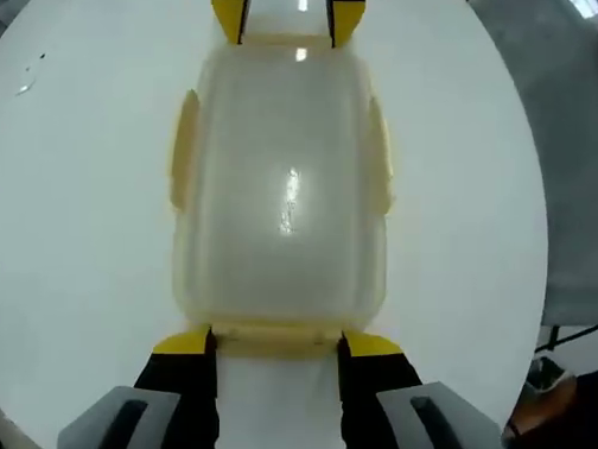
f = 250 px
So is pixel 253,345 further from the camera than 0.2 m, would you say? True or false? false
